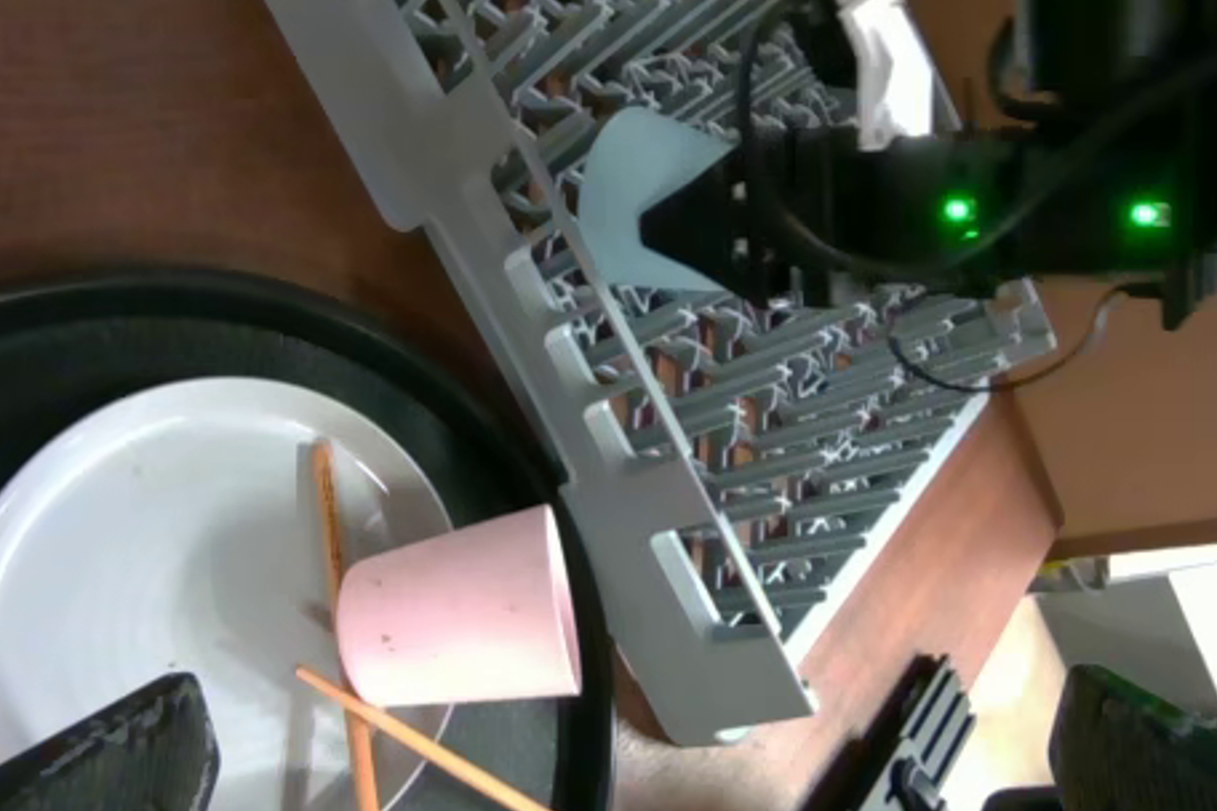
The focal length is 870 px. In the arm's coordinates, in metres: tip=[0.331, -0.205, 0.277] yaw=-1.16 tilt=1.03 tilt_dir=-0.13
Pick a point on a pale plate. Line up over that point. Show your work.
Pale plate: pixel (142, 558)
Where the gripper would land: (90, 726)
Gap right in the picture ≈ 0.004 m
Gap up in the picture ≈ 0.059 m
Picture right, in the arm's axes = (cos(yaw), sin(yaw)) = (cos(-1.16), sin(-1.16)) = (0.399, -0.917)
Picture up, in the arm's axes = (-sin(yaw), cos(yaw)) = (0.917, 0.399)
Move = gap right × picture right + gap up × picture up = 0.004 × (0.399, -0.917) + 0.059 × (0.917, 0.399) = (0.056, 0.020) m
Goal = tip + move = (0.331, -0.205) + (0.056, 0.020) = (0.387, -0.185) m
Length of the move = √(0.056² + 0.020²) = 0.059 m
Lined up before moving (within 0.02 m)? 0.059 ≥ 0.02, so no
